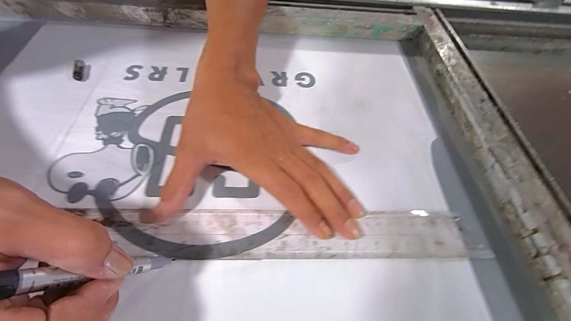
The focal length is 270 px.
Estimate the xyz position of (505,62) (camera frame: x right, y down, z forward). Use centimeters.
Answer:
(33.2, -14.8, 40.4)

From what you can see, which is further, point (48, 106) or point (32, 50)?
point (32, 50)

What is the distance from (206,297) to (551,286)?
0.253m

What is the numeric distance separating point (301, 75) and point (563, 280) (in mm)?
297

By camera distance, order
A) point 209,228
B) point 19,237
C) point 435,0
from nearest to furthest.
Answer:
1. point 19,237
2. point 209,228
3. point 435,0

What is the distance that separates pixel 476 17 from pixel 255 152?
1.453ft

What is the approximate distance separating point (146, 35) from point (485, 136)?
0.416 meters

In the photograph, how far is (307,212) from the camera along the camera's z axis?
0.212m

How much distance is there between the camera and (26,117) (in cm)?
26.3

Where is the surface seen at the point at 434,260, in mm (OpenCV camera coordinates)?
(118, 80, 213)

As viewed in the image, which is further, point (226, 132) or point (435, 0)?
point (435, 0)

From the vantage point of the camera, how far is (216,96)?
0.745 feet

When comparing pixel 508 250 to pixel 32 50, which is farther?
pixel 32 50

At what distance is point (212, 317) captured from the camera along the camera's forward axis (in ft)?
0.601

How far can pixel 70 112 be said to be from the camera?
0.272 m

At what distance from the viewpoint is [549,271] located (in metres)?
0.200

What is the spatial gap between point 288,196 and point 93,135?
20.1cm

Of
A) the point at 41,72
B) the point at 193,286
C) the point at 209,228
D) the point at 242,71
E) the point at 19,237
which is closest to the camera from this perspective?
the point at 19,237

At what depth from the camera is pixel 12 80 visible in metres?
0.289

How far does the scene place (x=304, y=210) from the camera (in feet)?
0.695

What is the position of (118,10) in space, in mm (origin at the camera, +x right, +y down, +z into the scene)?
(-215, -194, 346)

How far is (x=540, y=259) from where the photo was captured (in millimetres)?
207

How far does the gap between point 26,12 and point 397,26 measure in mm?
488
